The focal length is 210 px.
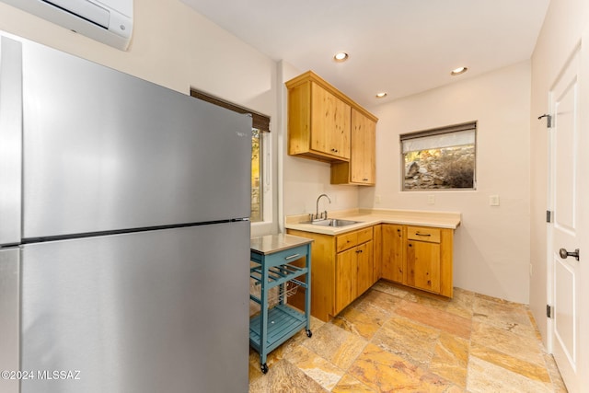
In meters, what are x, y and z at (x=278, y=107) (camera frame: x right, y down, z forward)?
(-0.18, -0.97, 2.31)

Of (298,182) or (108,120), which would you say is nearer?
(108,120)

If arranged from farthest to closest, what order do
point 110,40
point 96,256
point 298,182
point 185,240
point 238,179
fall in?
point 298,182 > point 110,40 > point 238,179 > point 185,240 > point 96,256

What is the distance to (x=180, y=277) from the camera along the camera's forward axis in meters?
0.86

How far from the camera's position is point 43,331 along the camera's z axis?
60 cm

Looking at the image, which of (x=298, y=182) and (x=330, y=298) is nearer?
(x=330, y=298)

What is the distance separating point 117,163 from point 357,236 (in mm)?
2099

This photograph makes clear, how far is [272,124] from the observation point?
2277mm

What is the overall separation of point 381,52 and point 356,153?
114 cm

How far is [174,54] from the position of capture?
158 centimetres

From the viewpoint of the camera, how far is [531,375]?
142 cm

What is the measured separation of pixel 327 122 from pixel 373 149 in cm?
128

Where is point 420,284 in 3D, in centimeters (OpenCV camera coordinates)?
(146, 103, 247)

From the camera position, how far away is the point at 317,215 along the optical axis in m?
2.69

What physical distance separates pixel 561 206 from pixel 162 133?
7.84 ft

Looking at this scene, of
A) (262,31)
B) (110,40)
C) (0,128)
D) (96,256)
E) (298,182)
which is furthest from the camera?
(298,182)

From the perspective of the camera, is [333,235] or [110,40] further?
[333,235]

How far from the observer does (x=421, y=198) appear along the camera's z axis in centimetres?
297

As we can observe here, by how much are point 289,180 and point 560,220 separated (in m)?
2.11

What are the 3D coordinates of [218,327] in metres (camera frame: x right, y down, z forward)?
(-0.36, 0.61, 1.00)

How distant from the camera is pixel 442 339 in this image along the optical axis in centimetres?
181

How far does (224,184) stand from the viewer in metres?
1.01

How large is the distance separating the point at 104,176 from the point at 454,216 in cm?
335
